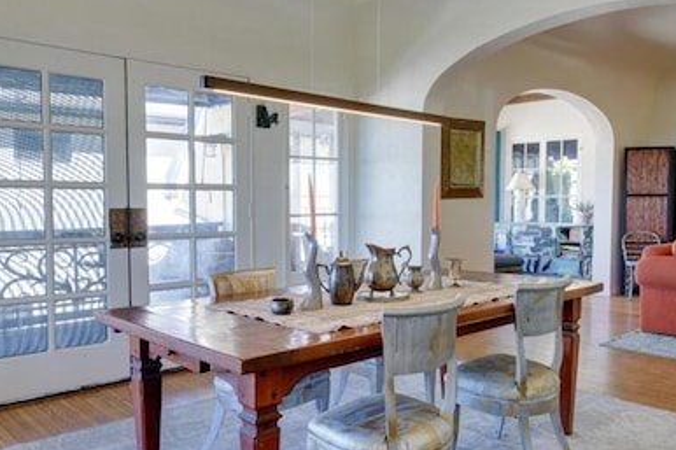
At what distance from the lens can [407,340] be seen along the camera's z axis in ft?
6.32

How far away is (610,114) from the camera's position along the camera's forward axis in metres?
7.12

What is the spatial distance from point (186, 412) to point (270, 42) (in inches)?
106

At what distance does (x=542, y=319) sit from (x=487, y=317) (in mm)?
231

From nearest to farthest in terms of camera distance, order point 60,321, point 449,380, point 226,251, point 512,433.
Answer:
point 449,380 → point 512,433 → point 60,321 → point 226,251

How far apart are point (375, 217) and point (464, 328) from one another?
2526 mm

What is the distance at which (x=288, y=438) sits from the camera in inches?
118

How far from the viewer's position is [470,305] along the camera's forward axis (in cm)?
255

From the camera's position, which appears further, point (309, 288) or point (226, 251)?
point (226, 251)

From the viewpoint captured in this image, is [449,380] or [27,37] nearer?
[449,380]

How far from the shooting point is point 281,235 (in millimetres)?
4675

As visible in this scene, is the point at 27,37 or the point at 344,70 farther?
the point at 344,70

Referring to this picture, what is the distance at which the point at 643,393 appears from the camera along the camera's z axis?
369 cm

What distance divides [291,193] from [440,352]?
288 centimetres

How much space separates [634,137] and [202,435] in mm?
6631

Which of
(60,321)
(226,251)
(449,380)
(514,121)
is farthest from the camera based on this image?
(514,121)

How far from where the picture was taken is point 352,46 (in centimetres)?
511

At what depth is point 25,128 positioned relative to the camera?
3534mm

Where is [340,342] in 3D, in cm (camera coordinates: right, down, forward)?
(1, 38, 198)

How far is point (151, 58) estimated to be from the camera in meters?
3.99

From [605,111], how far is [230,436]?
5842 millimetres

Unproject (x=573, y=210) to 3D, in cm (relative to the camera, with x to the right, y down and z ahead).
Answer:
(358, -21, 933)

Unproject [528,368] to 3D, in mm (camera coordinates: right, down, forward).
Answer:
(815, 616, 2623)
